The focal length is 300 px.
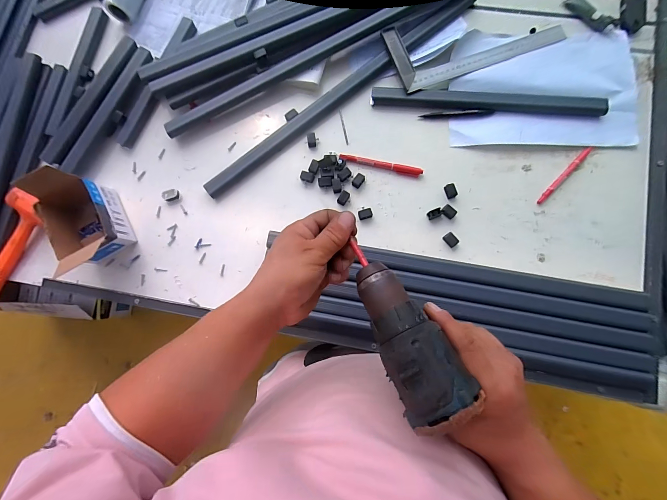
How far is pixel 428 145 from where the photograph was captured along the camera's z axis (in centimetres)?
50.9

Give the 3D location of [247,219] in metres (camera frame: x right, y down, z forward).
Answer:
(-0.144, -0.052, 0.511)

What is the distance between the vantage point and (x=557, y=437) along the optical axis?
4.355 feet

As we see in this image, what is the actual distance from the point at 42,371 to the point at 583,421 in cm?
247.6

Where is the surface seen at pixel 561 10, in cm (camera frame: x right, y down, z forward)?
(38.9, -40.9, 51.9)

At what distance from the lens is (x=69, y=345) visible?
4.820ft

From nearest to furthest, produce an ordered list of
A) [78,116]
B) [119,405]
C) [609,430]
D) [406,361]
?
[406,361], [119,405], [78,116], [609,430]

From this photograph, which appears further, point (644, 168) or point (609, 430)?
point (609, 430)

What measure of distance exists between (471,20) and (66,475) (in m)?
0.771

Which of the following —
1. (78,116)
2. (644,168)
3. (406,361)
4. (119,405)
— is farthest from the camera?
(78,116)

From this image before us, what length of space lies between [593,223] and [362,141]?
0.391 m

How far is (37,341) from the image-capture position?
1.460 meters

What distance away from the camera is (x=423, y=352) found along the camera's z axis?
232mm

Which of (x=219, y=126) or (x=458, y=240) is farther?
(x=219, y=126)

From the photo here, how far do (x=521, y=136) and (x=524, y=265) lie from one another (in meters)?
0.214

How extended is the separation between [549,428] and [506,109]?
1.474 meters

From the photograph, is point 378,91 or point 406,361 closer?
point 406,361

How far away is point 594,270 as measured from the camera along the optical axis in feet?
1.544

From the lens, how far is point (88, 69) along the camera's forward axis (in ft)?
1.802

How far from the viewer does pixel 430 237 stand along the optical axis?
49.2 centimetres

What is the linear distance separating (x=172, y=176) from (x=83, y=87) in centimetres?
22.4

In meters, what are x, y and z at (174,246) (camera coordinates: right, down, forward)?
(-0.268, -0.006, 0.514)

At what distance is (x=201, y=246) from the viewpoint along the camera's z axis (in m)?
0.512
